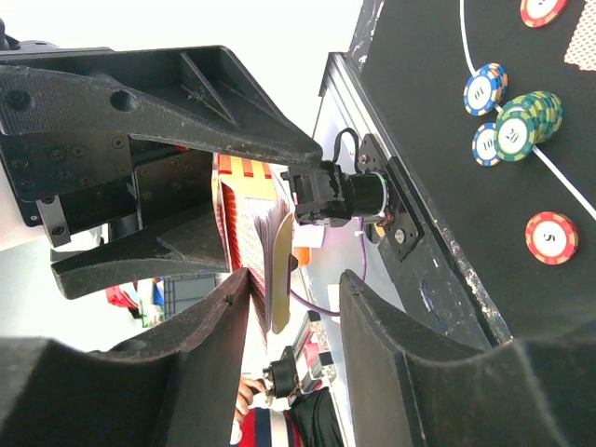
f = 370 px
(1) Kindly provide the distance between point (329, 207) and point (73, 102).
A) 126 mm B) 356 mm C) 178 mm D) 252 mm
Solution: B
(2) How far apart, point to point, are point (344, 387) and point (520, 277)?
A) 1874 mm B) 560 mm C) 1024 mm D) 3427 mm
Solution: B
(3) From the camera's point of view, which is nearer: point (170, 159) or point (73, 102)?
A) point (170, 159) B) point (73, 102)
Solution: B
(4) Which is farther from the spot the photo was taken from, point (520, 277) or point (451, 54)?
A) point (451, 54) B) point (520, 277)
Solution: A
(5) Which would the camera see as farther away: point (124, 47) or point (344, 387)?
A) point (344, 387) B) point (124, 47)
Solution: A
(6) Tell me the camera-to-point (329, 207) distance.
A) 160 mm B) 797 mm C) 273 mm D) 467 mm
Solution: D
